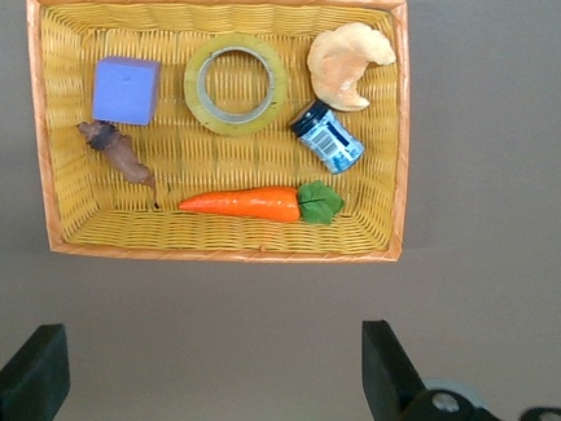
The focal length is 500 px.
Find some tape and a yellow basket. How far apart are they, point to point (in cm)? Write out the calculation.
Tape: at (233, 125), depth ≈ 54.7 cm
Yellow basket: at (100, 215), depth ≈ 59.9 cm
Difference in the image plane ≈ 19.3 cm
Depth difference = 59.9 - 54.7 = 5.2 cm
Straight-line distance = √(difference in the image plane² + depth difference²) = √(19.3² + 5.2²) = 20.0 cm
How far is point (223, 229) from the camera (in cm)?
58.5
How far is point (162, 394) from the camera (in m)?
0.646
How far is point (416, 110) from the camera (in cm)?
58.8
